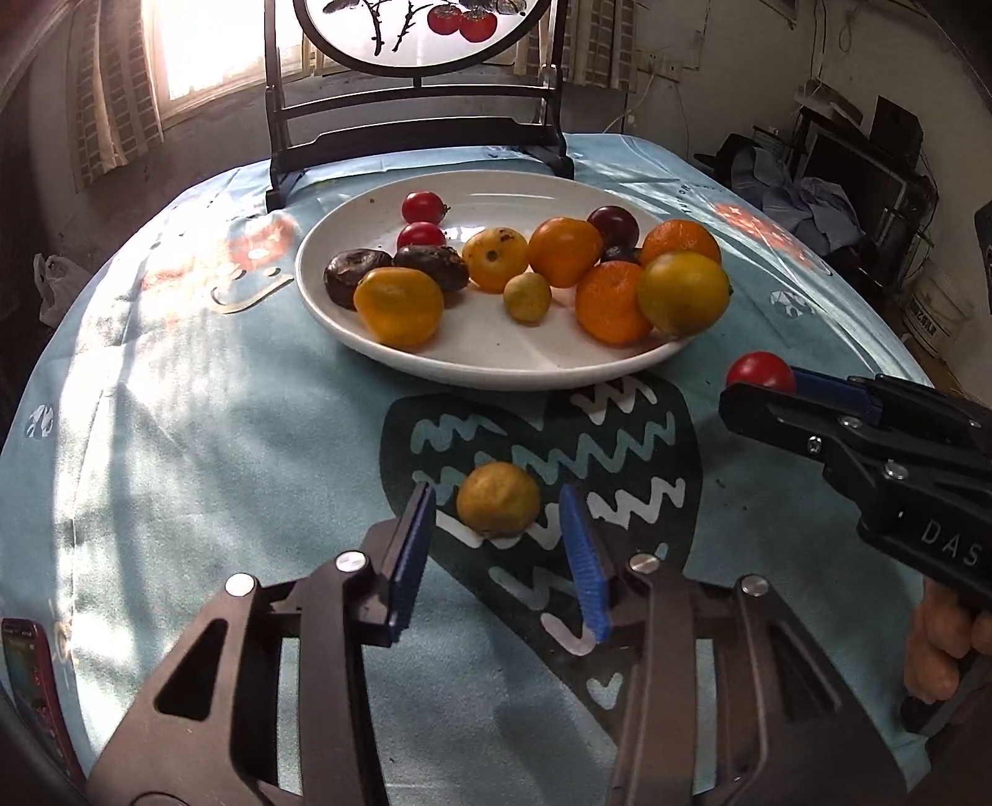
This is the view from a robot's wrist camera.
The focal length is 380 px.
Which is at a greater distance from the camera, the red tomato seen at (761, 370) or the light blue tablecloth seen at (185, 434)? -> the light blue tablecloth
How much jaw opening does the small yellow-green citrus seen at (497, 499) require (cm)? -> 2.8 centimetres
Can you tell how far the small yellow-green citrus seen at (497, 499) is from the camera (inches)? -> 4.8 inches
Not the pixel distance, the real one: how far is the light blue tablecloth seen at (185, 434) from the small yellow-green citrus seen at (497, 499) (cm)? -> 16.0 centimetres
